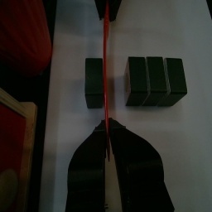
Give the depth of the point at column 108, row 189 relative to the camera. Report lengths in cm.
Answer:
About 13.8 centimeters from the camera.
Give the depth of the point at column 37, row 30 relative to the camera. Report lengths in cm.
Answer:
About 13.7 centimeters from the camera.
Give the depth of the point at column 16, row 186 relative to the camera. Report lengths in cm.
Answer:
About 12.7 centimeters from the camera.
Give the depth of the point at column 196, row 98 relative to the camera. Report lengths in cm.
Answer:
About 16.8 centimeters from the camera.
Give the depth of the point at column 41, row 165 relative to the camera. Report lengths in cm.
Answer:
About 14.3 centimeters from the camera.
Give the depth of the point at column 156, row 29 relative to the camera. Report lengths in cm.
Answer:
About 19.9 centimeters from the camera.
